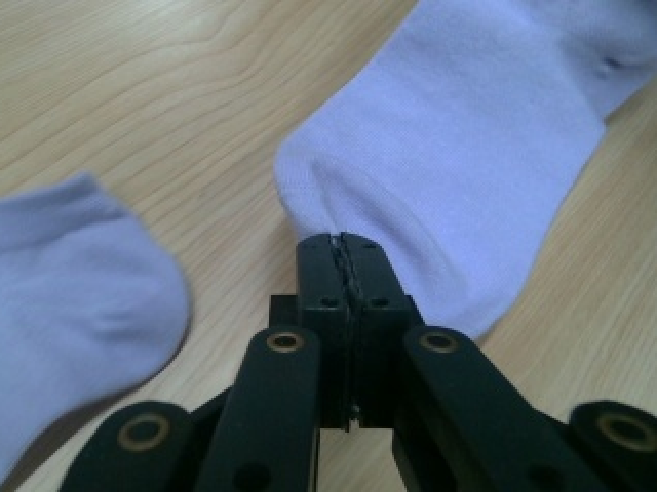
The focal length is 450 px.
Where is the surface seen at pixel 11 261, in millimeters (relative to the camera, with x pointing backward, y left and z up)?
(-129, 98, -5)

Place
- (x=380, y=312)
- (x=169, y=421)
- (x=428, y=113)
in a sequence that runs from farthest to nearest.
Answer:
(x=428, y=113), (x=380, y=312), (x=169, y=421)

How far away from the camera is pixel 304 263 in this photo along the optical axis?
92 millimetres

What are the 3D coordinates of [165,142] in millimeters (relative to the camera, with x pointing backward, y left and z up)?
(-163, 62, 39)

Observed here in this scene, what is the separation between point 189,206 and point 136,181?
22 millimetres

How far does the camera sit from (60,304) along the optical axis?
0.417ft

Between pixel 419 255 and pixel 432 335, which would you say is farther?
pixel 419 255

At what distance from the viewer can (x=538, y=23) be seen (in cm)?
16.9

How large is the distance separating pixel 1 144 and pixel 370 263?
0.148 m

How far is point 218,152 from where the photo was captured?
16.5 centimetres

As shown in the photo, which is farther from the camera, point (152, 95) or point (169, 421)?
point (152, 95)

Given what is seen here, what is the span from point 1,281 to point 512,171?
0.172 metres

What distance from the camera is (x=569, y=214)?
0.581 ft

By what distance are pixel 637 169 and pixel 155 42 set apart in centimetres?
20.9

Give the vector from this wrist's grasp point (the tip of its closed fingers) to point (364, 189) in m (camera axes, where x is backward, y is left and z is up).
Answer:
(-0.009, -0.009, 0.022)

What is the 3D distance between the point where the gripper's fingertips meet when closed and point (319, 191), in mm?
21

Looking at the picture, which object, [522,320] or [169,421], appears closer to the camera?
[169,421]

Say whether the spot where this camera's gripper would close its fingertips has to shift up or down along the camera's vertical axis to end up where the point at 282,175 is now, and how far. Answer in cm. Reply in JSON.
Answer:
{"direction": "up", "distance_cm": 2.5}

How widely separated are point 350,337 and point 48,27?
0.194 metres

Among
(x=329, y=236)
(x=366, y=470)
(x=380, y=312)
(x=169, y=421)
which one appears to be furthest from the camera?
(x=366, y=470)

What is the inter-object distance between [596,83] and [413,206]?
114 mm

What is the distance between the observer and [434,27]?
0.505 ft

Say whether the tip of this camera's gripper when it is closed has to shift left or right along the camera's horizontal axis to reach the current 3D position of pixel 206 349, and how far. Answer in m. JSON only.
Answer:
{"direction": "left", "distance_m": 0.038}

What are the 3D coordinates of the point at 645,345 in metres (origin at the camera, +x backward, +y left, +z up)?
(-0.158, -0.106, -0.033)

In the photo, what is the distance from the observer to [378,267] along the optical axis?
0.293 ft

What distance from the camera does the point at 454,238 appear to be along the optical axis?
0.440 ft

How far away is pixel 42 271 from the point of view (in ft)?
0.427
